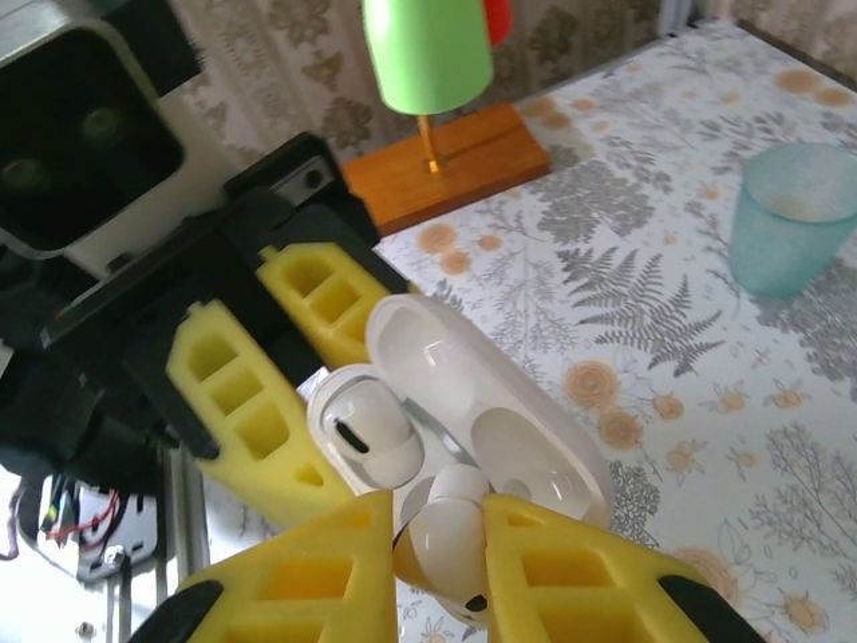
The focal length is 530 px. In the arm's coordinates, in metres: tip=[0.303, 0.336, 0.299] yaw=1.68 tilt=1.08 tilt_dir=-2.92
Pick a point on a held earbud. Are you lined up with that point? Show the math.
Held earbud: pixel (450, 533)
Spot straight below the gripper: (439, 520)
Offset right in the image ≈ 0.004 m
Offset up in the image ≈ -0.004 m
Image right, in the arm's axes = (cos(yaw), sin(yaw)) = (cos(1.68), sin(1.68)) = (-0.109, 0.994)
Image up, in the arm's axes = (-sin(yaw), cos(yaw)) = (-0.994, -0.109)
Move = offset right × image right + offset up × image up = 0.004 × (-0.109, 0.994) + (-0.004) × (-0.994, -0.109) = (0.004, 0.004) m
Goal = tip + move = (0.303, 0.336) + (0.004, 0.004) = (0.307, 0.340) m
Length of the move = √(0.004² + 0.004²) = 0.006 m
Lined up (within 0.02 m)? 0.006 < 0.02, so yes
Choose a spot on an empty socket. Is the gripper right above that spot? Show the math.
Empty socket: pixel (528, 456)
Spot straight below the gripper: (439, 520)
Offset right in the image ≈ 0.017 m
Offset up in the image ≈ 0.013 m
Image right, in the arm's axes = (cos(yaw), sin(yaw)) = (cos(1.68), sin(1.68)) = (-0.109, 0.994)
Image up, in the arm's axes = (-sin(yaw), cos(yaw)) = (-0.994, -0.109)
Move = offset right × image right + offset up × image up = 0.017 × (-0.109, 0.994) + 0.013 × (-0.994, -0.109) = (-0.015, 0.015) m
Goal = tip + move = (0.303, 0.336) + (-0.015, 0.015) = (0.288, 0.351) m
Length of the move = √((-0.015)² + 0.015²) = 0.021 m
Lined up (within 0.02 m)? 0.021 ≥ 0.02, so no
